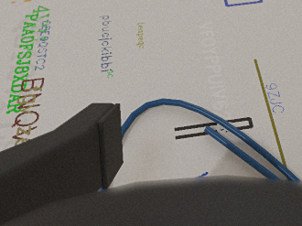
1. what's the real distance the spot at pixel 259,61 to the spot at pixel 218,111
1.7 inches
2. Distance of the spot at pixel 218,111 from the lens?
8.6 inches
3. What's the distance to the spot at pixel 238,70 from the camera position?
9.1 inches
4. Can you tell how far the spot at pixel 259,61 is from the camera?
9.1 inches
